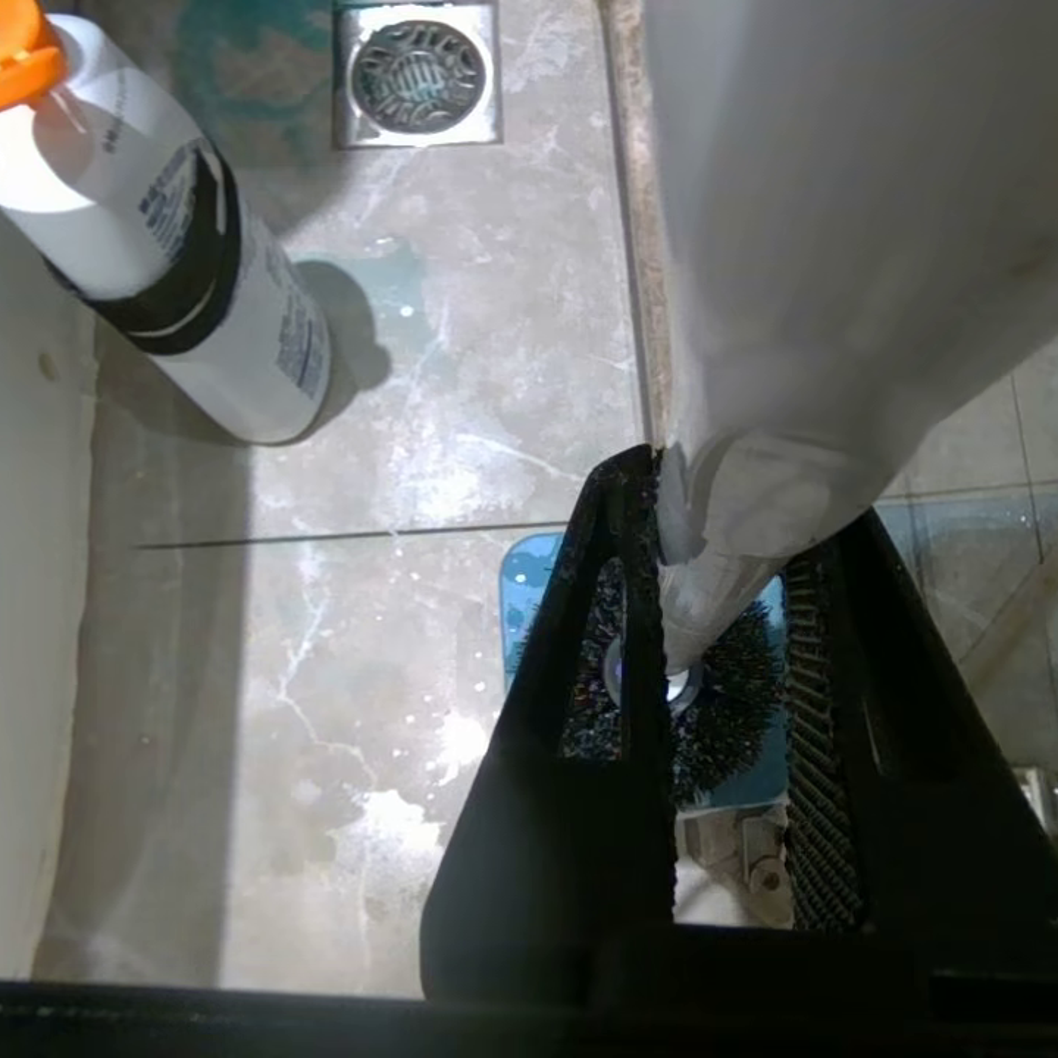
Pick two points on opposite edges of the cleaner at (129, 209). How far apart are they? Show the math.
Physical size ≈ 8.0 cm
Edge pixels: (53, 275), (210, 140)
Size in the image = √((210 − 53)² + (275 − 140)²) = 207 px
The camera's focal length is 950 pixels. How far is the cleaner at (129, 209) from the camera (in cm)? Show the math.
Depth = focal length × physical size ÷ size in the image = 950 × 8.0 ÷ 207 = 36.7 cm
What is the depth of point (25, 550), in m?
0.453
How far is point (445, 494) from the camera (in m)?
0.517
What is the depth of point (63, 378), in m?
0.497
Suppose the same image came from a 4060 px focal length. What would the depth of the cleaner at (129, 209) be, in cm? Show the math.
Depth = focal length × physical size ÷ size in the image = 4060 × 8.0 ÷ 207 = 156.9 cm
